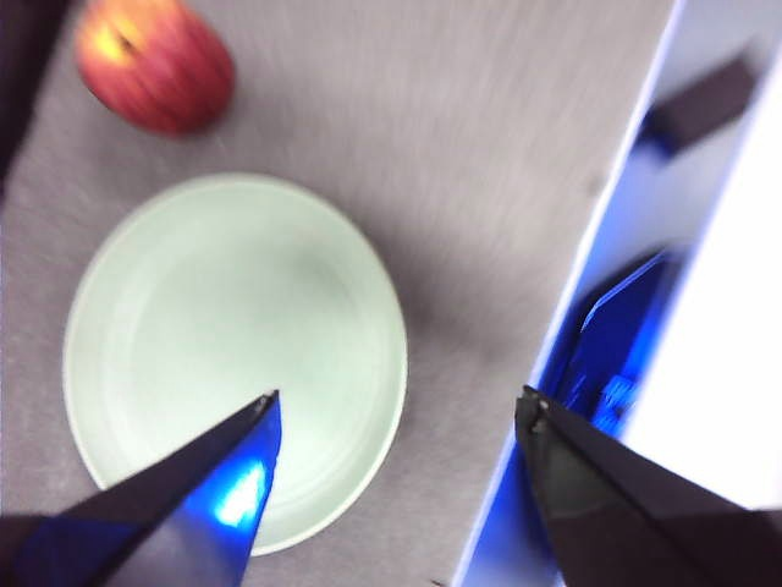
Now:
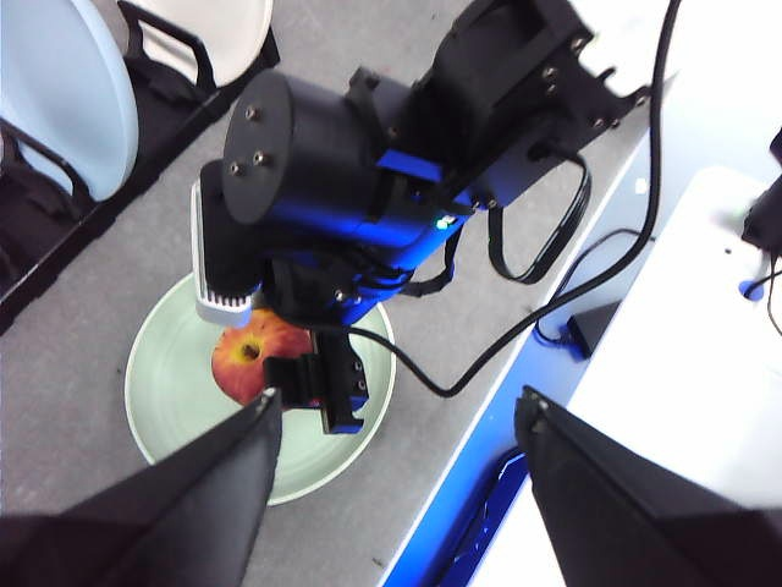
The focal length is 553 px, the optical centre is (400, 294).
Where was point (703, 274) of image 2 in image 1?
out of view
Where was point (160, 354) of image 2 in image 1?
[105, 372]
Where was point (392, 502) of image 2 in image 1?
[441, 502]
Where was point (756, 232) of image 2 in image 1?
out of view
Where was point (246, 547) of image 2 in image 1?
on the gripper
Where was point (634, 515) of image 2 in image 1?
on the gripper
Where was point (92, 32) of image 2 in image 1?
out of view
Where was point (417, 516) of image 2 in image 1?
[476, 516]
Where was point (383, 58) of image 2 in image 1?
out of view
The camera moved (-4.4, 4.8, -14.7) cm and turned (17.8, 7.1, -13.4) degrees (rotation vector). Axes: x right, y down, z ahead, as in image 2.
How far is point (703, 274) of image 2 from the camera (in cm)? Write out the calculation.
Match in image 1: out of view, so can't triangulate
Depth by eye ~ 47.0 cm
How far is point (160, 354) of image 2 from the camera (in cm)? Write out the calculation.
Match in image 1: (105, 372)
Lens distortion: small
Without the rotation = (105, 372) rotated by (-17.8, -7.1, 13.4) degrees = (-53, 480)
Parallax in x = -53 - 160 = -213 px
Pixels from centre = -53 - 400 = -453 px
Depth = (focal length * move right - pixels from centre * move ahead) / parallax = (553 * (-4.4) - (-453) * (-14.7)) / (-213) = (-2433.2 - 6659.1) / (-213) = -9092.3 / (-213) = 42.7 cm
